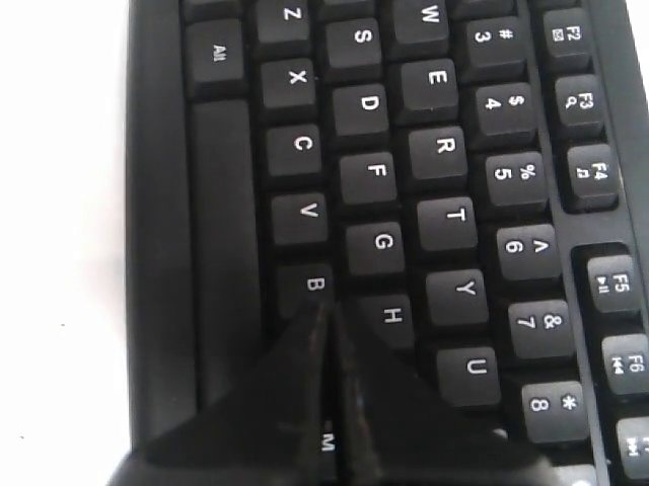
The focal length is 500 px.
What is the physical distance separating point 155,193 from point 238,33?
0.169ft

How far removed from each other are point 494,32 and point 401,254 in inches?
2.66

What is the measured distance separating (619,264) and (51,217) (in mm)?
162

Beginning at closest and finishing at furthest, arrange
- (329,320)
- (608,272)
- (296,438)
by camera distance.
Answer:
(296,438) → (329,320) → (608,272)

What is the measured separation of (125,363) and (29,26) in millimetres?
115

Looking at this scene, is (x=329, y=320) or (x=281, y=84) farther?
(x=281, y=84)

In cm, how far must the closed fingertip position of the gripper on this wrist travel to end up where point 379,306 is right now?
2.0

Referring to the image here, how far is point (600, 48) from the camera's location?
14.0 centimetres

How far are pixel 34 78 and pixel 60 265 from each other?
0.062 meters

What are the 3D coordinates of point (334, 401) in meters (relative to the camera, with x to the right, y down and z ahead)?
(0.002, 0.037, 0.104)

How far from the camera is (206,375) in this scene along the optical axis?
130 mm

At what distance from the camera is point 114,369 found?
0.148 metres

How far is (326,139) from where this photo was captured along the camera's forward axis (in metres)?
0.139

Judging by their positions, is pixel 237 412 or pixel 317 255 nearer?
pixel 237 412

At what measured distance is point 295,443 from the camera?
0.058 m

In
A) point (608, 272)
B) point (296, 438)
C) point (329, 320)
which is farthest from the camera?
point (608, 272)

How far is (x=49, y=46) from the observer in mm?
165

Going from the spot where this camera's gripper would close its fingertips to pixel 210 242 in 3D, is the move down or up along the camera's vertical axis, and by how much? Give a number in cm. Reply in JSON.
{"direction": "up", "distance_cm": 2.8}

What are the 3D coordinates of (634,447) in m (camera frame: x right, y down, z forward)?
(0.074, 0.054, 0.120)

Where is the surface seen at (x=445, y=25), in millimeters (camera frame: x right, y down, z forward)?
(34, -55, 141)

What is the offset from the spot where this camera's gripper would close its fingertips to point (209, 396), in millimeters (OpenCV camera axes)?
(-31, 11, 9)

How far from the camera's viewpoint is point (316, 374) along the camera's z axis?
0.083m

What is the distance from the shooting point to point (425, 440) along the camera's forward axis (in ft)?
0.194

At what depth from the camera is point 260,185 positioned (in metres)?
0.138

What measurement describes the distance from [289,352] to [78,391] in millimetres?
93

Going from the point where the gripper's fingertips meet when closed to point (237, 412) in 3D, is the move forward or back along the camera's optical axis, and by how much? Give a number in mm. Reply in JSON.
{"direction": "back", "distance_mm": 52}

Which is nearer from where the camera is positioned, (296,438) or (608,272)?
(296,438)
